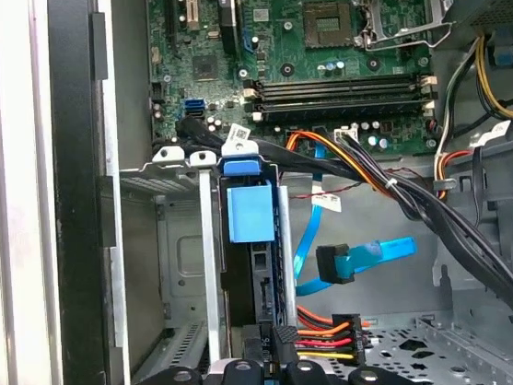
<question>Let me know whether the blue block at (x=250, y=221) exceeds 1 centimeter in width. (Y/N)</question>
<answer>Y</answer>
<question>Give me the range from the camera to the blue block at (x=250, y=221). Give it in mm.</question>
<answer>About 172 millimeters from the camera.</answer>
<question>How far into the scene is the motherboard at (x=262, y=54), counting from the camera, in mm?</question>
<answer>I'd estimate 316 millimeters.</answer>
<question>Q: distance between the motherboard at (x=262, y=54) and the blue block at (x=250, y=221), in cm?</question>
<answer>They're about 20.0 centimeters apart.</answer>
